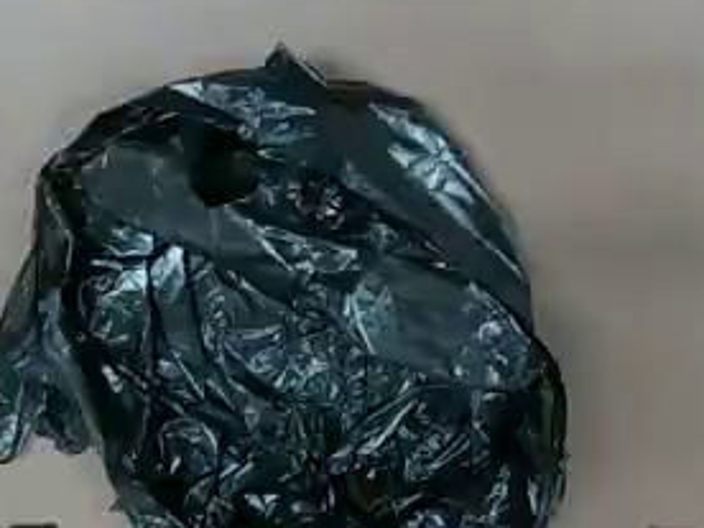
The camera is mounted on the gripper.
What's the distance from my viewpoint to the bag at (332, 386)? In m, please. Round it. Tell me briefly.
The bag at (332, 386) is at a depth of 0.63 meters.
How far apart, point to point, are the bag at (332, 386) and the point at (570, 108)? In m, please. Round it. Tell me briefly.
The bag at (332, 386) and the point at (570, 108) sit about 0.23 meters from each other.
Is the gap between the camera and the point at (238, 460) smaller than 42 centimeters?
nope
